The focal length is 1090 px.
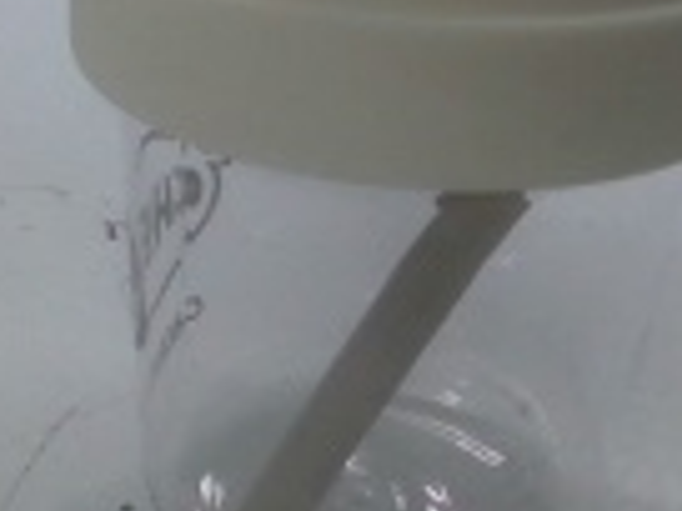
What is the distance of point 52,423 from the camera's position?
8.11 inches

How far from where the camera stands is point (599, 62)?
10.0 cm

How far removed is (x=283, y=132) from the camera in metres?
0.103

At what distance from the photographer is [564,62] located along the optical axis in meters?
0.099

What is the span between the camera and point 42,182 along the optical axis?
28.3cm

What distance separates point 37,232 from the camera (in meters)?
0.263

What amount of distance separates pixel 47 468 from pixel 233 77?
118mm

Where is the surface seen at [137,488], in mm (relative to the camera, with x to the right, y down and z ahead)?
(-37, 42, 196)

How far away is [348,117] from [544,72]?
1.8 cm

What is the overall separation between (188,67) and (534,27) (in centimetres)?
3.2

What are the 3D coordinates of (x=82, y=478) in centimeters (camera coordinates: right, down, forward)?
(-4.7, 4.0, 19.5)

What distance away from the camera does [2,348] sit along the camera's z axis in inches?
8.78

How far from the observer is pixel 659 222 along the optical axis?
0.291 meters

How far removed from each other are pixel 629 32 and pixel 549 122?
0.010 m
